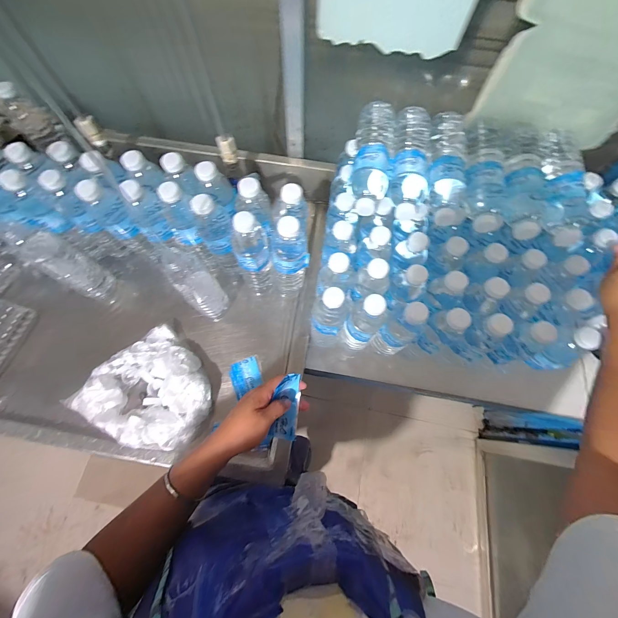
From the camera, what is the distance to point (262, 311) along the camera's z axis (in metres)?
0.600

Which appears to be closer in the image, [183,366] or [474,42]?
[183,366]

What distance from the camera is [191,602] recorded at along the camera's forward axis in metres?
0.211

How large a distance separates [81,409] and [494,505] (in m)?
1.519

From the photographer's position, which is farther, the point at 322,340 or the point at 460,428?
the point at 460,428

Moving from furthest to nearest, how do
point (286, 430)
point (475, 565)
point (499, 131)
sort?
point (475, 565)
point (499, 131)
point (286, 430)

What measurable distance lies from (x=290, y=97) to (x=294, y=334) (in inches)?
17.19

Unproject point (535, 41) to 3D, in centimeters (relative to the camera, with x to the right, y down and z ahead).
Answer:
(31.8, -37.5, 39.6)

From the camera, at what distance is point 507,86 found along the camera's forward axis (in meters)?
0.447

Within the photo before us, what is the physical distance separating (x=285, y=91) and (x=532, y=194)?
45.0cm

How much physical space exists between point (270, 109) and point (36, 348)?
0.682 m

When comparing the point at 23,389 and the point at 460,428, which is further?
the point at 460,428

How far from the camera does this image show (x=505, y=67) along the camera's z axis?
42.4cm

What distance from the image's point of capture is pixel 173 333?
551 mm

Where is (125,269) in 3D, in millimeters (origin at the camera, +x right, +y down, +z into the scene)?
(-426, -93, 655)

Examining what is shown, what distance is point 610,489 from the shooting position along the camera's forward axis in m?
0.283

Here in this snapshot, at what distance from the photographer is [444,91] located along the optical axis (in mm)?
516

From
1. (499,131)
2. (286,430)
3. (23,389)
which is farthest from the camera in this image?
(23,389)

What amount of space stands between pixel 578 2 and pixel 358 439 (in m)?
1.352

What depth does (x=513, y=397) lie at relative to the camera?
1.845ft

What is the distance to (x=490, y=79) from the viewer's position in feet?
1.447

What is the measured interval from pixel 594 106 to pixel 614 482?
1.788ft

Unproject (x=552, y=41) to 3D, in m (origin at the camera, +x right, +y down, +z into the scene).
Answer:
(0.340, -0.374, 0.394)
